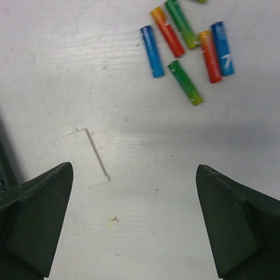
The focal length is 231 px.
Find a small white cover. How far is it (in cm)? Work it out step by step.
Position in the image: (88, 157)
Opposite edges: (74, 131), (98, 184)
Apparent span = sqrt((98 - 74)^2 + (184 - 131)^2) = 58 px
Actual span: about 6.2 cm
Distance = focal length * actual span / apparent span = 231 * 6.2 / 58 = 24.7 cm
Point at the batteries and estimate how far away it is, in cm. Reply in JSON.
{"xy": [189, 39], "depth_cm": 18.7}
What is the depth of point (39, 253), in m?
0.097
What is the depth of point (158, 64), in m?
0.198
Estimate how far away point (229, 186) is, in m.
0.100
